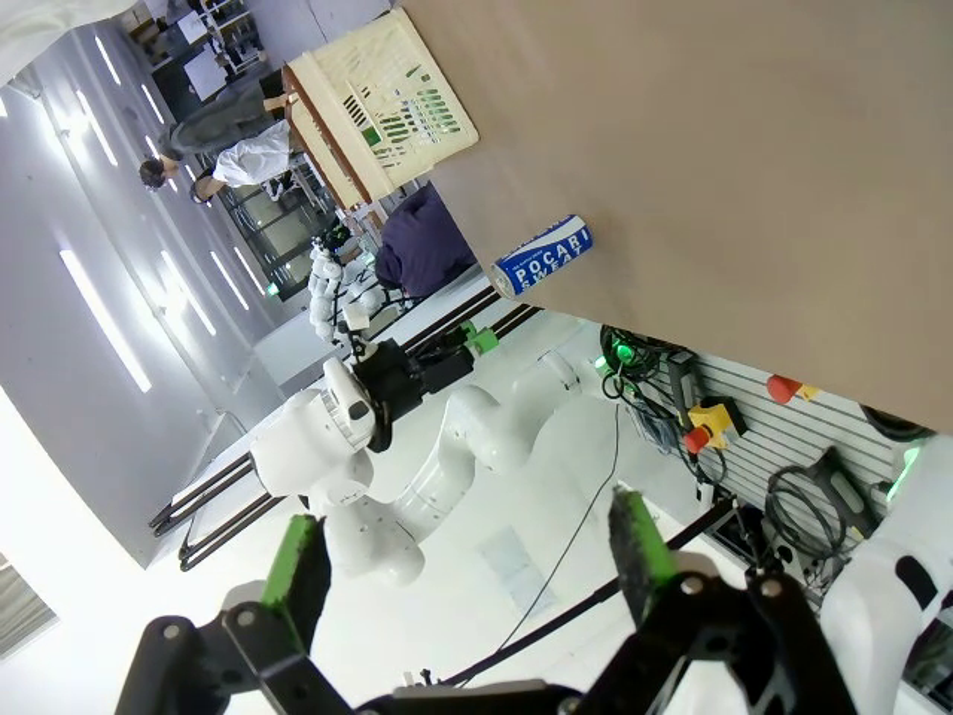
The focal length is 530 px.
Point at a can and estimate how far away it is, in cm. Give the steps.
Pixel: (544, 256)
Edge pixels: (531, 240), (553, 273)
Apparent size = √((553 - 531)² + (273 - 240)²) = 40 px
Physical size ≈ 5.1 cm
Distance from the camera = focal length × physical size / apparent size = 530 × 5.1 / 40 = 67.6 cm
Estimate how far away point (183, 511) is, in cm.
166.8
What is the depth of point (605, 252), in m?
0.672
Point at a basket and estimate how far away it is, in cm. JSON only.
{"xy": [383, 97], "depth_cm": 72.2}
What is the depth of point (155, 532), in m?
1.728
